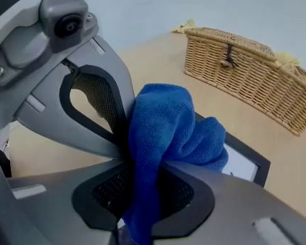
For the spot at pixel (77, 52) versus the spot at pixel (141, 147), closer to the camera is the spot at pixel (77, 52).
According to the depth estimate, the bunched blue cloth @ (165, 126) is 10.0 centimeters from the camera.
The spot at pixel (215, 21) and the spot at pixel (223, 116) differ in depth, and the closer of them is the spot at pixel (223, 116).
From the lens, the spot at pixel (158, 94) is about 11.5 centimeters away.
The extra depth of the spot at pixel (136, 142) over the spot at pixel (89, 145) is 2.3 centimeters.
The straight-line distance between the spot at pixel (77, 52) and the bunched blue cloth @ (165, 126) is 9.5 centimeters.
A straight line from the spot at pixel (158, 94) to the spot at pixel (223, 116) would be 12.0 centimeters long.
